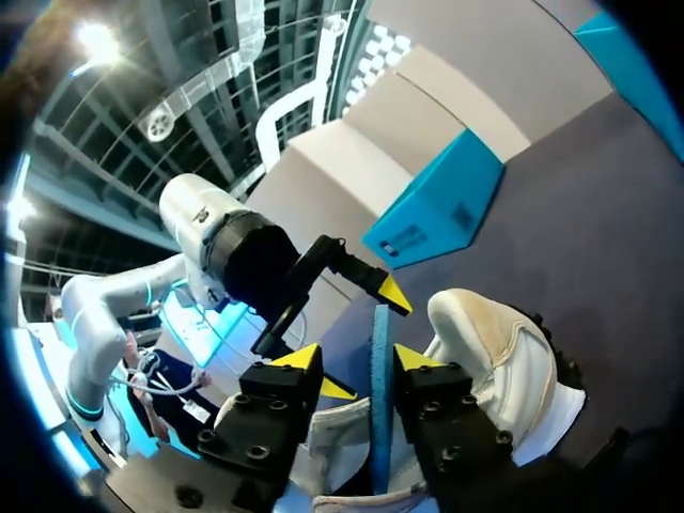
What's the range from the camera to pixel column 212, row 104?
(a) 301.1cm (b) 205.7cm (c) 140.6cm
(a)
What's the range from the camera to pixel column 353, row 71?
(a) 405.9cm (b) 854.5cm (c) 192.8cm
(a)
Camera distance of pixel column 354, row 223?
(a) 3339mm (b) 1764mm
(b)
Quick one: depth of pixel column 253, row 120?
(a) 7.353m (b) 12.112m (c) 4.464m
(c)
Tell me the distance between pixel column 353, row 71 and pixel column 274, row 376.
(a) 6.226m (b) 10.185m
(a)
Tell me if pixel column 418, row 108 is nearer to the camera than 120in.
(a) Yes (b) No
(a)
